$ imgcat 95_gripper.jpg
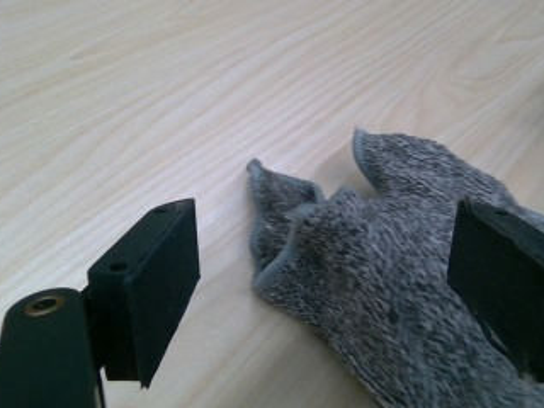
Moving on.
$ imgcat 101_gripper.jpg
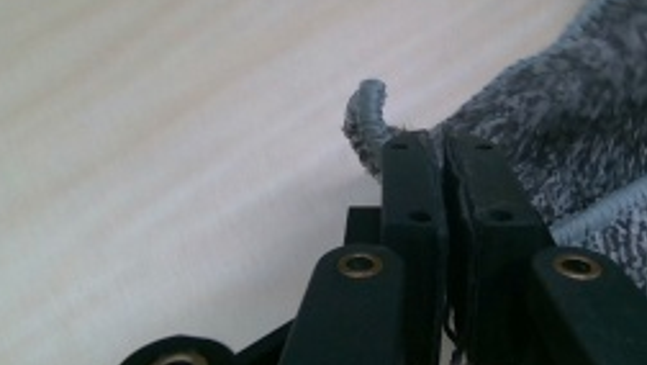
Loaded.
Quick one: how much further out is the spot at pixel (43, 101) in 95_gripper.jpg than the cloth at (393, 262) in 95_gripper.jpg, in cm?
8.1 cm

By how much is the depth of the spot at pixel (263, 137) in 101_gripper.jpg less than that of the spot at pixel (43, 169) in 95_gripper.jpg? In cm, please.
2.6 cm

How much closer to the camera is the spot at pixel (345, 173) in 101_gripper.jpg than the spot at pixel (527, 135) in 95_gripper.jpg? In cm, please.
7.8 cm

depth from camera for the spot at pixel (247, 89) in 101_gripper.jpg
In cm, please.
18.3 cm

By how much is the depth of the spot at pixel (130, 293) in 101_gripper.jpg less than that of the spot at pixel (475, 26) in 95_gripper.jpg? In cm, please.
15.8 cm

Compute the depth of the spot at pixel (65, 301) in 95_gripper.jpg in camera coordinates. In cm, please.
6.7 cm

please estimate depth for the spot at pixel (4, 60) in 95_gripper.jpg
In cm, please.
23.8 cm

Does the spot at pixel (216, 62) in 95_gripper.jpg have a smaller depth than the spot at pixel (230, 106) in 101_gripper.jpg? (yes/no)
No

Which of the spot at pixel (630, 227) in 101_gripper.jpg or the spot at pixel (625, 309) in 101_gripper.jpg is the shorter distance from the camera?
The spot at pixel (625, 309) in 101_gripper.jpg

